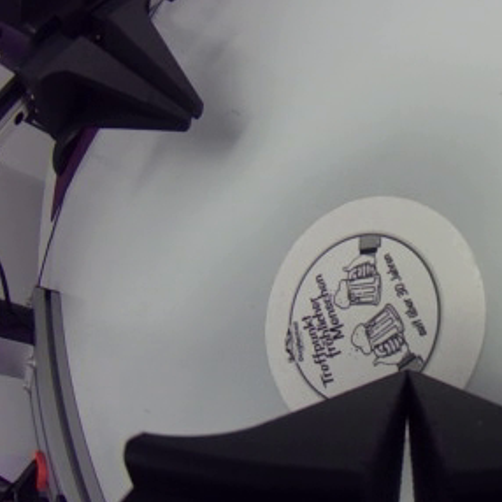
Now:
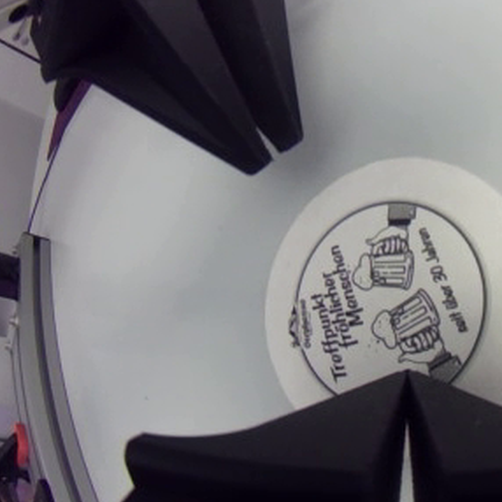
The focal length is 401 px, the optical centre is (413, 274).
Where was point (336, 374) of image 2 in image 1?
[325, 381]
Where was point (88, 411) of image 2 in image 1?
[105, 442]
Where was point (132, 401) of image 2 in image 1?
[147, 426]
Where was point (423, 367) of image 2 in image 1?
[395, 367]
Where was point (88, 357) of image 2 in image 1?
[104, 392]
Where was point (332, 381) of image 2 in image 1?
[322, 387]
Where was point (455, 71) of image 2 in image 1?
[409, 119]
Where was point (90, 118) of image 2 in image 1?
[88, 180]
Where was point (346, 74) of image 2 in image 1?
[321, 129]
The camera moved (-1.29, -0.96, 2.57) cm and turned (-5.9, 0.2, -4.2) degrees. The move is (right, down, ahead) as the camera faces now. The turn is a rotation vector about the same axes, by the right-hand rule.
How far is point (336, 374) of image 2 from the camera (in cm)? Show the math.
Same point in image 1: (325, 381)
Lens distortion: small
Without the rotation = (325, 381) rotated by (5.9, -0.2, 4.2) degrees = (319, 331)
Disparity in y = 331 - 374 = -43 px
Pixels from centre = 331 - 274 = 57 px
Depth = (focal length * move down - pixels from centre * move ahead) / disparity = (401 * (-0.96) - 57 * 2.57) / (-43) = (-384.96 - 146.49) / (-43) = -531.45 / (-43) = 12.4 cm
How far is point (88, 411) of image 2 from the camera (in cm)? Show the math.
Same point in image 1: (105, 442)
Lens distortion: too large to triangulate
Estimated depth ≈ 20.5 cm
